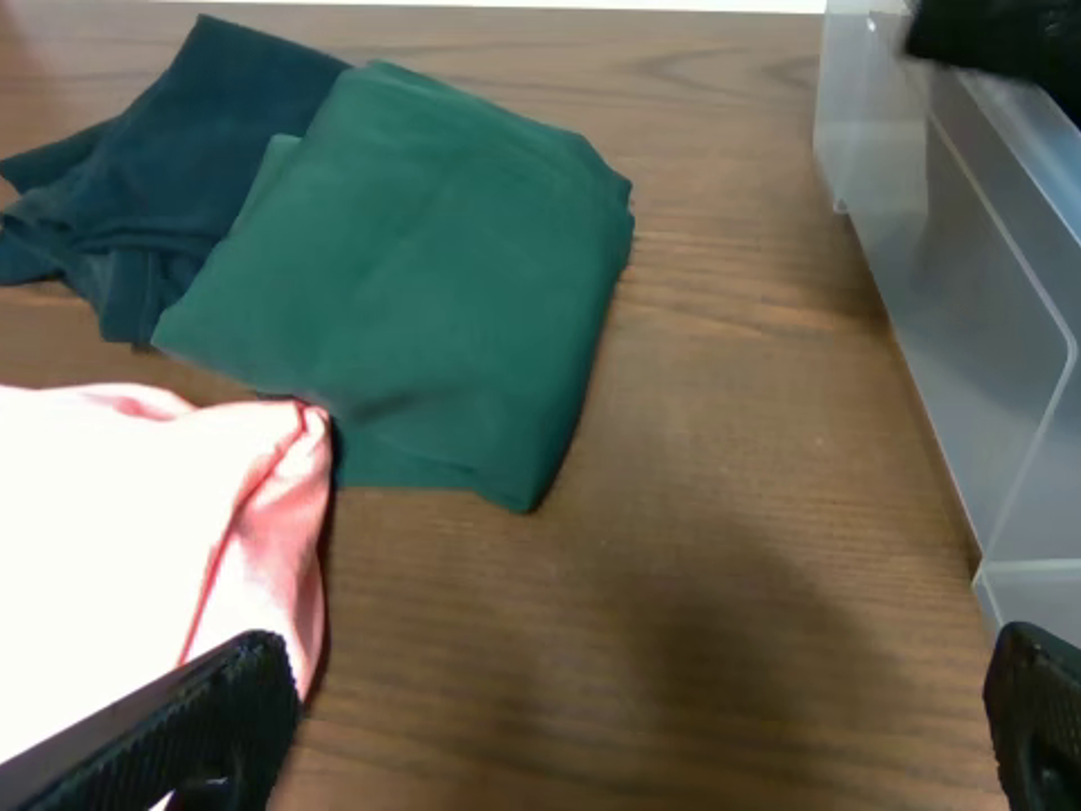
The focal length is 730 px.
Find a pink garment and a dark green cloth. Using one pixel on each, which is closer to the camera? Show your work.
Pink garment: at (109, 508), depth ≈ 20.1 cm
Dark green cloth: at (399, 293), depth ≈ 23.8 cm
Comparison: 20.1 < 23.8
Closer to the camera: pink garment
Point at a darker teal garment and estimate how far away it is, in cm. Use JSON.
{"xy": [118, 217], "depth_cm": 32.1}
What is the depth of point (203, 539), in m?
0.196
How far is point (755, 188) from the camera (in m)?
0.385
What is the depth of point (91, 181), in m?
0.329
